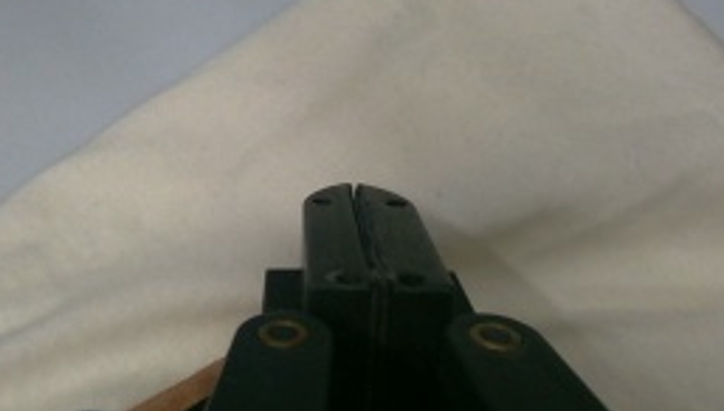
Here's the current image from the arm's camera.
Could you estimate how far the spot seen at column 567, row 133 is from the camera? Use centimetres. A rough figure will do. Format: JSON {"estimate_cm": 13}
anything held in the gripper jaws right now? No, the jaws don't appear to be holding anything.
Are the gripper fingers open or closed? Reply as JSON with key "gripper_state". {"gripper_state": "closed"}
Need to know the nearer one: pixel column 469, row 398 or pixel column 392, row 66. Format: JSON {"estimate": "pixel column 469, row 398"}
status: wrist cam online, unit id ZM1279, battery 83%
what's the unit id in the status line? Unit id ZM1279
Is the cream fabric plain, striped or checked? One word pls Plain
